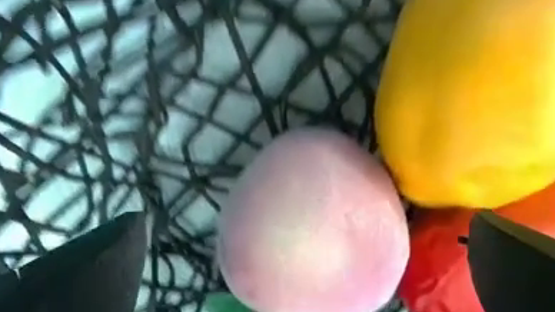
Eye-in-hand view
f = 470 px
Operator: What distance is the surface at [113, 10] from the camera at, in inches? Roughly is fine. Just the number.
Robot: 8
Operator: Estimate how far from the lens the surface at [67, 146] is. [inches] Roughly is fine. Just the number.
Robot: 9
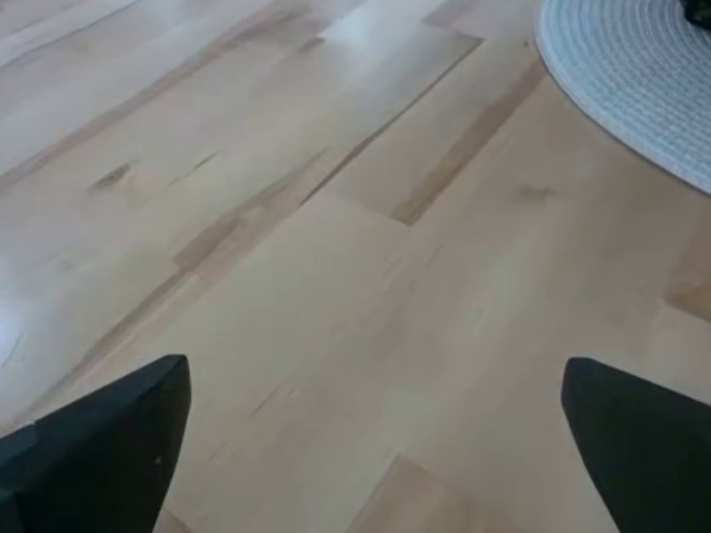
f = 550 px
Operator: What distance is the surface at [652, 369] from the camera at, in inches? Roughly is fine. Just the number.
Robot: 7
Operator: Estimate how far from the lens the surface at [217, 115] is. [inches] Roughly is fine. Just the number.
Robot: 11
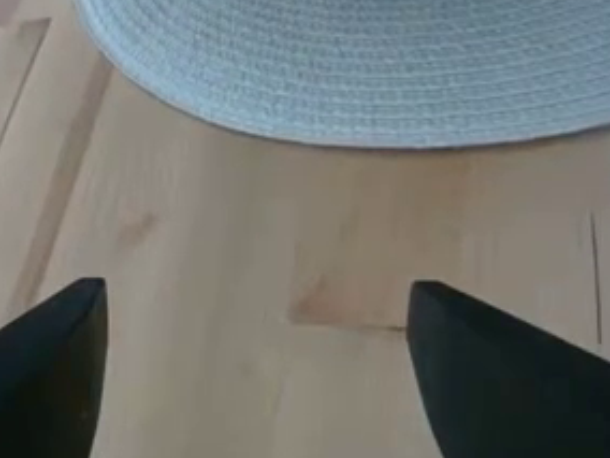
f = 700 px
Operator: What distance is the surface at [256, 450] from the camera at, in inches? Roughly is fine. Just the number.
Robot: 7
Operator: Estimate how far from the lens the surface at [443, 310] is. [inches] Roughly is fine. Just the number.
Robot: 4
